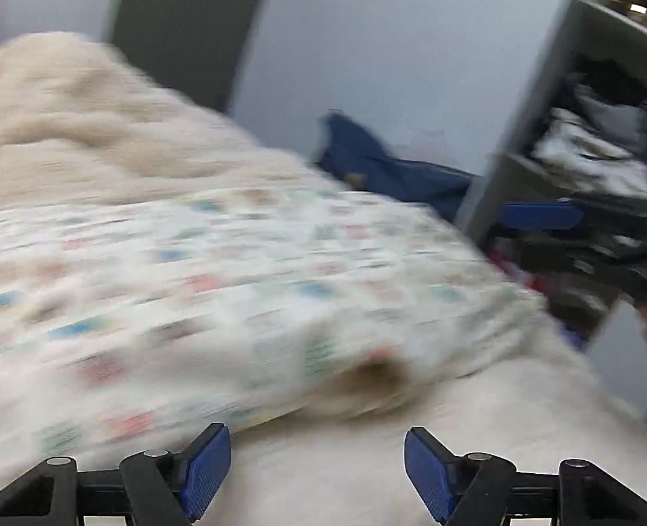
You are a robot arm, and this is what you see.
is the spot at pixel (614, 170) nearer to camera compared to the spot at pixel (249, 119)
1: Yes 2: No
1: Yes
Could you figure out which of the spot at pixel (602, 266) and the spot at pixel (223, 66) is farther away?
1: the spot at pixel (223, 66) 2: the spot at pixel (602, 266)
1: the spot at pixel (223, 66)
How far away does the spot at pixel (467, 115) sit from the point where this was shot?
1: 1.7 m 2: 3.4 m
1: 1.7 m
The spot at pixel (232, 80) is how far from the camera?
1: 4.4 m 2: 1.3 m 3: 2.4 m 4: 0.7 m
3: 2.4 m
I want to know how far the spot at pixel (123, 161) is from the camera.
1: 0.7 m 2: 0.4 m 3: 1.2 m 4: 0.2 m
2: 0.4 m
